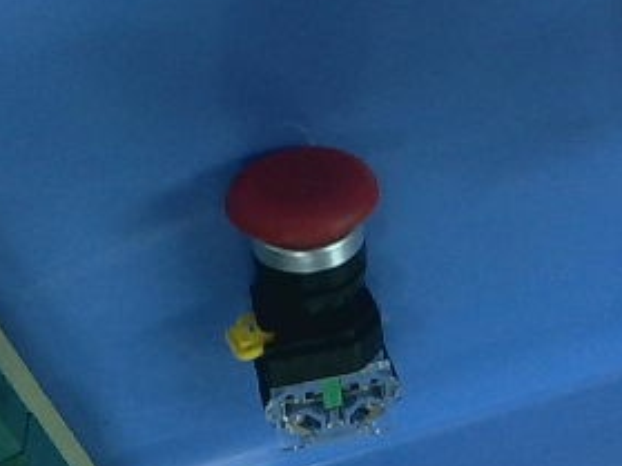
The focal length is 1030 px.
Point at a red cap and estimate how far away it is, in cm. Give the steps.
Location: (302, 197)
Opposite edges: (228, 198), (377, 198)
Apparent span = 377 - 228 = 149 px
Real span ≈ 3.4 cm
Distance from the camera = focal length · real span / apparent span = 1030 · 3.4 / 149 = 23.5 cm
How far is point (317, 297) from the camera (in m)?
0.238
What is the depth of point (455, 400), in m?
0.297
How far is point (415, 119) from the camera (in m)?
0.252
